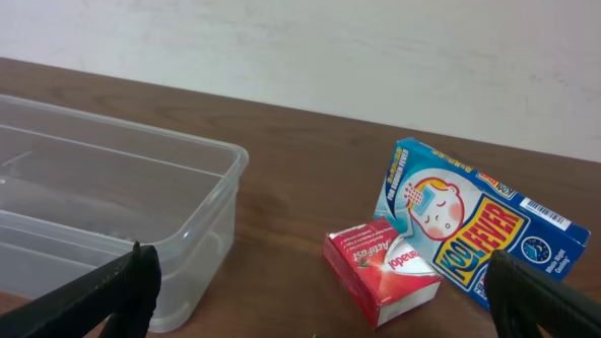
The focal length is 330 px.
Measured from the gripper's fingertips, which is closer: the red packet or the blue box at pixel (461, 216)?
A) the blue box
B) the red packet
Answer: B
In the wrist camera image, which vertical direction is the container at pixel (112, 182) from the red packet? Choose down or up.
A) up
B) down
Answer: A
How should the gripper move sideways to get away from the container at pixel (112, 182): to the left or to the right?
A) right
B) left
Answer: A
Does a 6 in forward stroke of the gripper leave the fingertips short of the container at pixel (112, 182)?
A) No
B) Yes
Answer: B
